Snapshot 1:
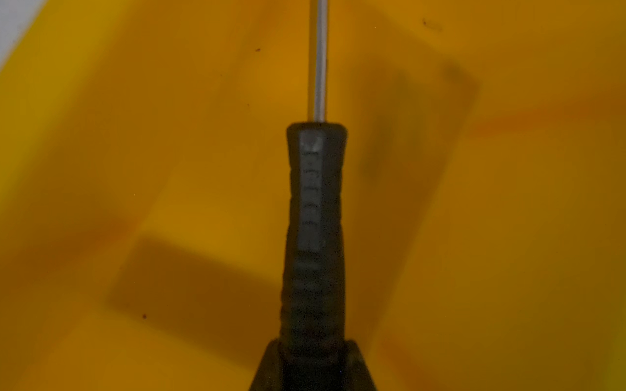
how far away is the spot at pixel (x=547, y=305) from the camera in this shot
roughly 83 mm
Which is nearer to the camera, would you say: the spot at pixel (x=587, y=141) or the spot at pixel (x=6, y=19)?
the spot at pixel (x=587, y=141)
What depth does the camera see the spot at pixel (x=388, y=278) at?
roughly 137 mm
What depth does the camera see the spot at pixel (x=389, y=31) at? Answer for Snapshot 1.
roughly 130 mm
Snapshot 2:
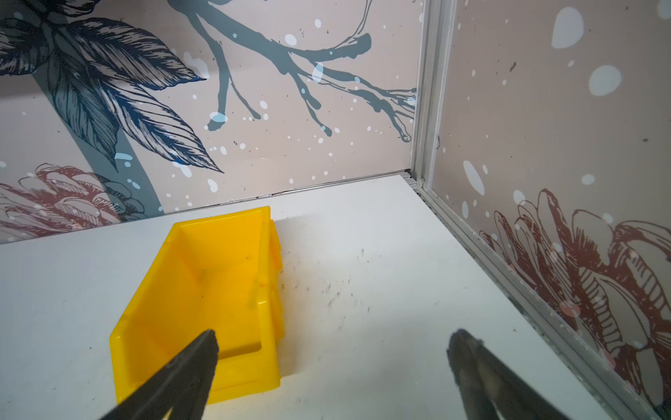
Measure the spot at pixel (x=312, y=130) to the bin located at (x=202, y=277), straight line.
roughly 314 mm
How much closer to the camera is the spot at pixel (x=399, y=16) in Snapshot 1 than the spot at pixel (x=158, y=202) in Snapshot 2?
365 mm
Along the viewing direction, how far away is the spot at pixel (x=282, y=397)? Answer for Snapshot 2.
roughly 207 mm
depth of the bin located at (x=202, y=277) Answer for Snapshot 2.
roughly 311 mm
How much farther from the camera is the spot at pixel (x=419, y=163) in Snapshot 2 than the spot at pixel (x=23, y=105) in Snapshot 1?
480 mm
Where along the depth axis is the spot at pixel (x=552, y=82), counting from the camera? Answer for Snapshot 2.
roughly 246 mm
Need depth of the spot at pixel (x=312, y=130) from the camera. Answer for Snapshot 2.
roughly 480 mm
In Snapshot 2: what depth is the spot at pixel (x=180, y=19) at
roughly 366 mm
